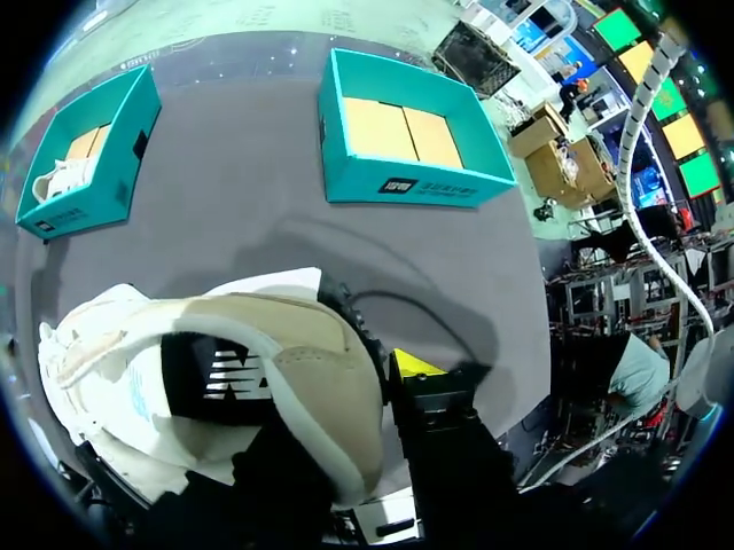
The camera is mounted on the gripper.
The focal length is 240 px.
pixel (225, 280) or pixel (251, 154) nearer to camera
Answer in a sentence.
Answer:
Looking at pixel (225, 280) and pixel (251, 154), what sits nearer the lens is pixel (225, 280).
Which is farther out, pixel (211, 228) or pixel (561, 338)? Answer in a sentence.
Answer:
Between pixel (211, 228) and pixel (561, 338), the object deeper in the scene is pixel (561, 338).
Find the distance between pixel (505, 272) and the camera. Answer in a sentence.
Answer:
From the look of it, pixel (505, 272) is 557 mm from the camera.
